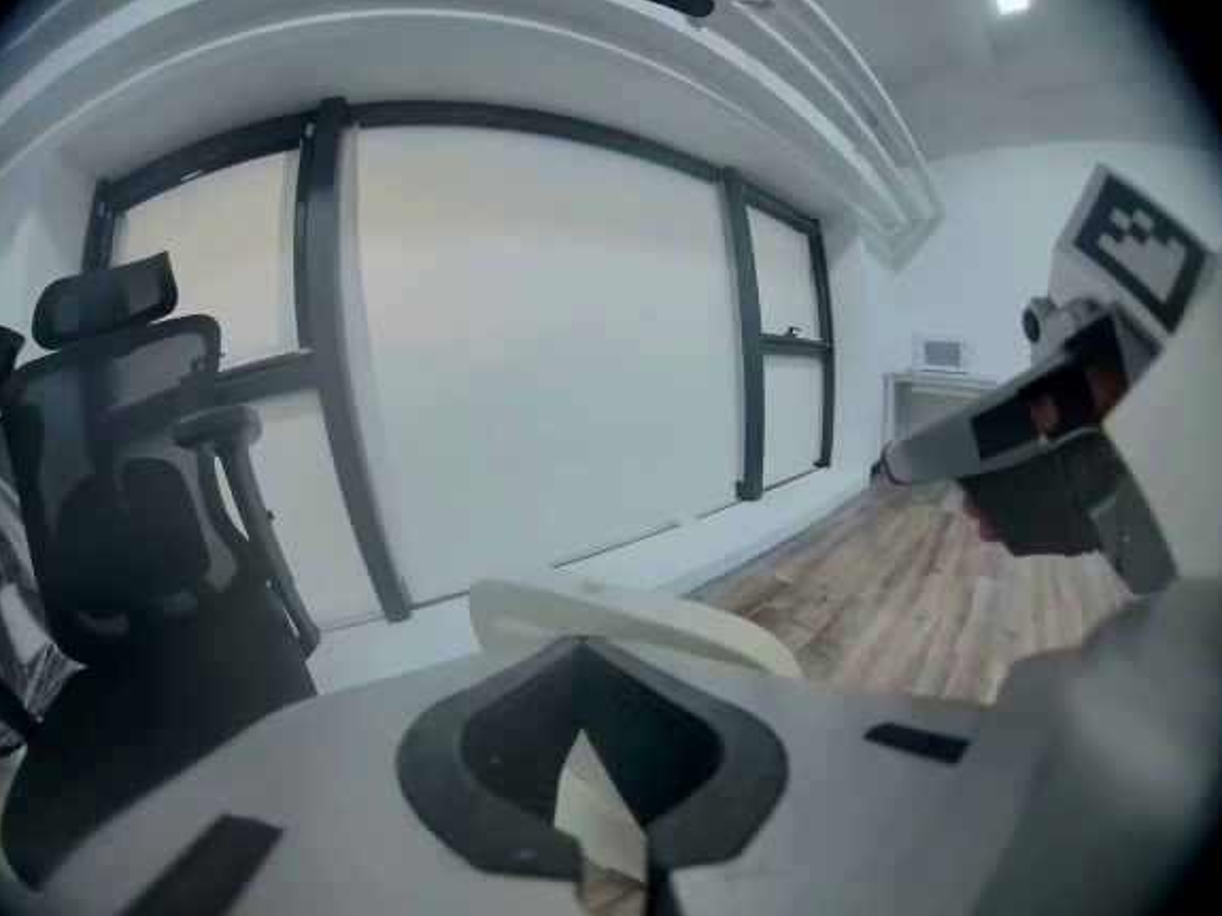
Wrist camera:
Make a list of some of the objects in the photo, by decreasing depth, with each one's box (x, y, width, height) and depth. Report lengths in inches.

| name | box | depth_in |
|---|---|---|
| white window blind | [763, 355, 57, 132] | 63.7 |
| white window blind | [748, 206, 72, 134] | 58.6 |
| white window blind | [359, 128, 381, 471] | 40.3 |
| white window blind | [251, 391, 129, 236] | 30.2 |

